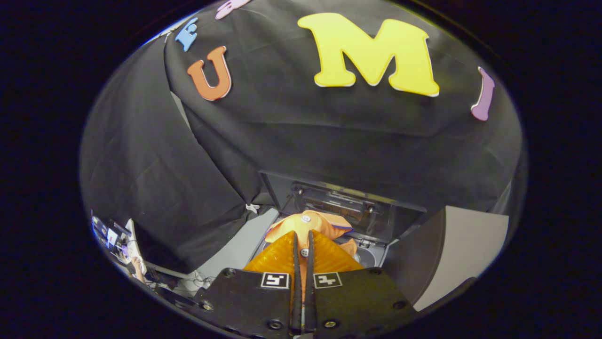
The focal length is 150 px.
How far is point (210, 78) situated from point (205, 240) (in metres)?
1.427

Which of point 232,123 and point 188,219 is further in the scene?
point 188,219

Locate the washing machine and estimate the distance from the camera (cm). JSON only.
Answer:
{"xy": [371, 256], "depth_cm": 32.5}

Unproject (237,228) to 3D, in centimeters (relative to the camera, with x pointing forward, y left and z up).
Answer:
(129.1, 66.8, -64.8)

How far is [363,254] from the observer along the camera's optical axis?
1.161 ft

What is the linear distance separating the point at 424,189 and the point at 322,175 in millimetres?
505

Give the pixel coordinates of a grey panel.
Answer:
[463, 249]

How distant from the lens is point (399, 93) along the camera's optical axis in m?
0.311

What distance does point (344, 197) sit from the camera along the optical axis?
26.9 cm

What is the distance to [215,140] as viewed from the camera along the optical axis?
862 mm

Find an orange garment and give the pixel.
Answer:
(312, 223)

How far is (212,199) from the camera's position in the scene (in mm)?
1048

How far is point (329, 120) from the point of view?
485mm

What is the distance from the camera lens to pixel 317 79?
372 mm

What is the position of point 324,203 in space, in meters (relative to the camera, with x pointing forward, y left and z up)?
(0.304, -0.039, -0.076)

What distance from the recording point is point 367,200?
0.248 m

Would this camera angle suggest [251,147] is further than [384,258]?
Yes

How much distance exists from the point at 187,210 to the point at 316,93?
1232mm

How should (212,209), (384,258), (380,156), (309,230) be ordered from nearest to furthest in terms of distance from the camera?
1. (309,230)
2. (384,258)
3. (380,156)
4. (212,209)

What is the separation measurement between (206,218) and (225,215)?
0.651 feet
